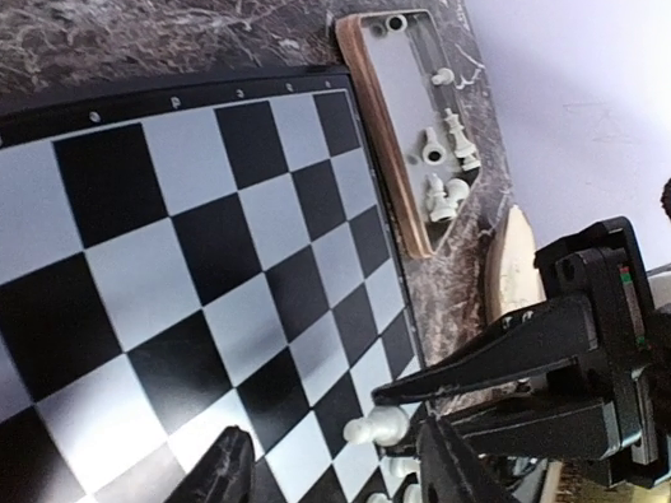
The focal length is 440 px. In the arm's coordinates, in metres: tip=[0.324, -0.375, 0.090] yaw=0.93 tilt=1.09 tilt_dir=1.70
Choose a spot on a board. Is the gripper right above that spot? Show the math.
Board: pixel (164, 270)
Spot straight below the gripper: (190, 408)
Offset right in the image ~ -0.011 m
Offset up in the image ~ 0.044 m
Image right, in the arm's axes = (cos(yaw), sin(yaw)) = (cos(0.93), sin(0.93)) = (0.598, 0.802)
Image up, in the arm's axes = (-sin(yaw), cos(yaw)) = (-0.802, 0.598)
Move = offset right * image right + offset up * image up = -0.011 * (0.598, 0.802) + 0.044 * (-0.802, 0.598) = (-0.042, 0.017) m
Goal = tip + move = (0.324, -0.375) + (-0.042, 0.017) = (0.282, -0.358) m
Length of the move = sqrt((-0.042)**2 + 0.017**2) = 0.045 m
Lined up (within 0.02 m)? 0.045 >= 0.02, so no
